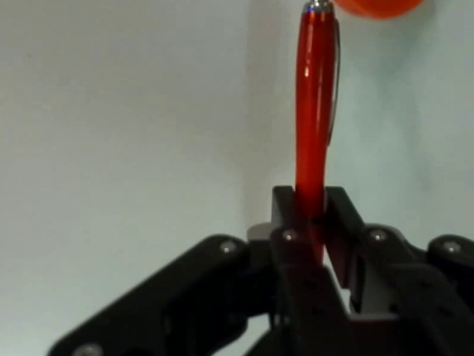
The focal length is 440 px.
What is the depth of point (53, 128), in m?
0.19
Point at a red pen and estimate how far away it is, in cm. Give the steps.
Pixel: (318, 32)
Edge pixels: (296, 94), (336, 95)
Size in the image = √((336 - 296)² + (95 - 94)²) = 40 px
Physical size ≈ 1.3 cm
Depth = focal length × physical size / size in the image = 440 × 1.3 / 40 = 14.3 cm
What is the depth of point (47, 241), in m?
0.21
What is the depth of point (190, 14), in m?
0.18
